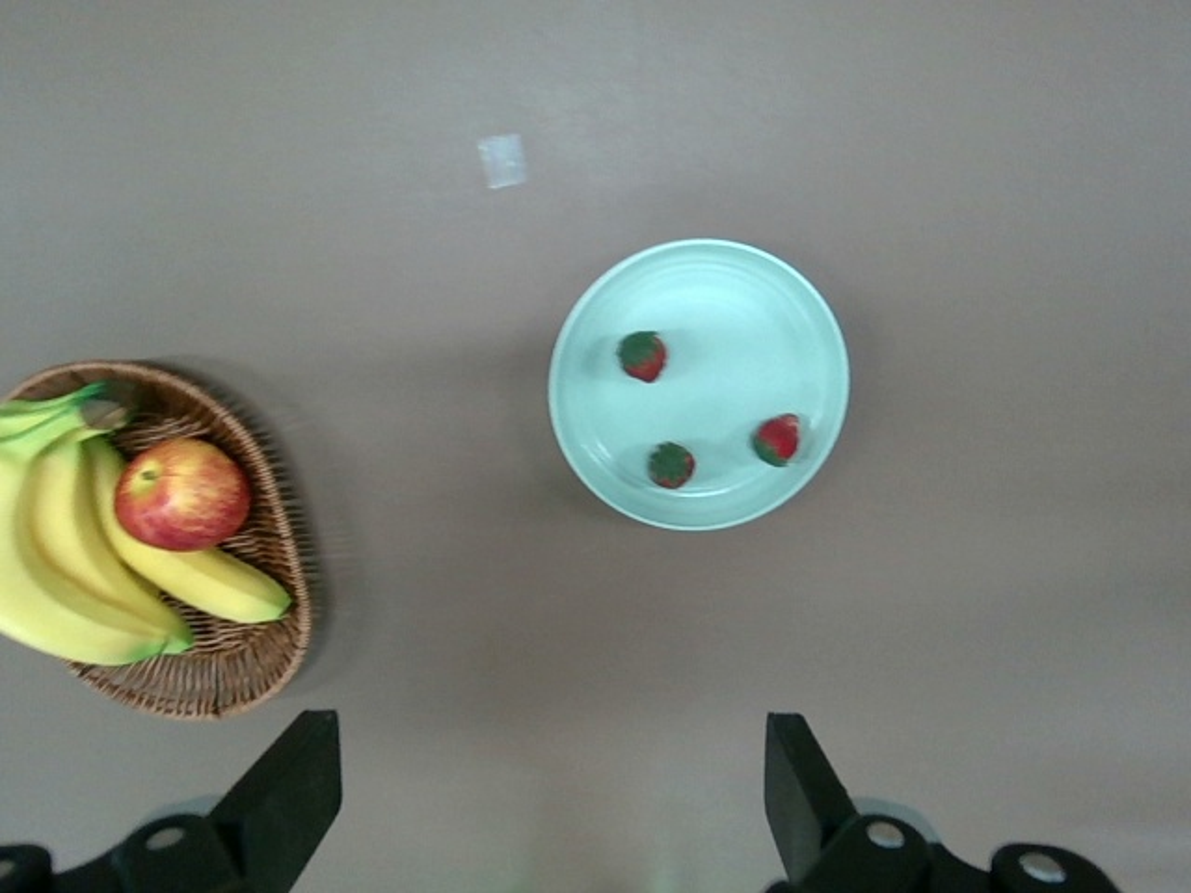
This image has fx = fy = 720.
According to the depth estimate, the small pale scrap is 45 centimetres from the camera.
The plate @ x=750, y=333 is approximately 20 centimetres in width.
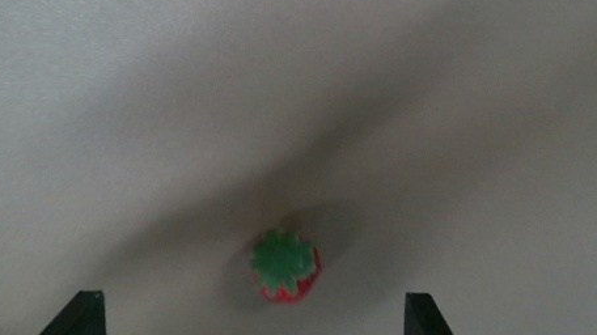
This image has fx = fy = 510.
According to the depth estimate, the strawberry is 22 centimetres from the camera.
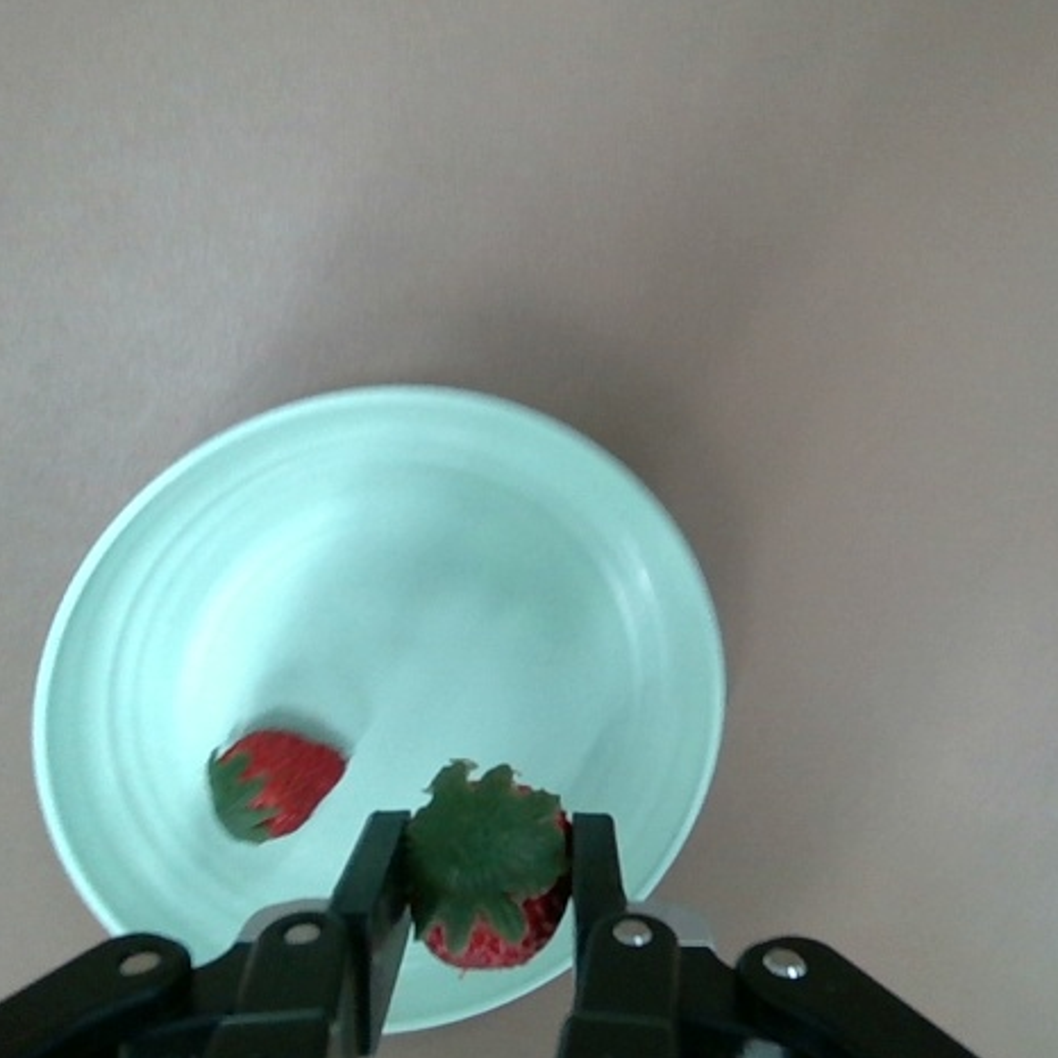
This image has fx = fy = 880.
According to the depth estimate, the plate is 27 centimetres from the camera.
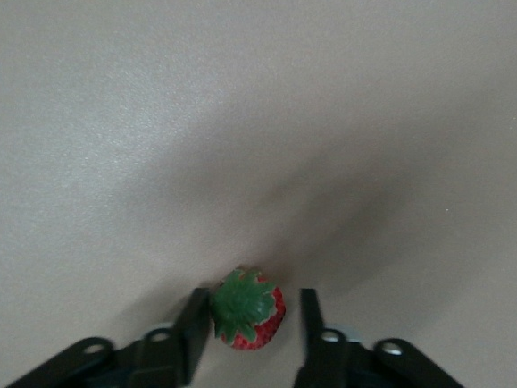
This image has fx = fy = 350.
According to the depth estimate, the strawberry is 14 centimetres from the camera.
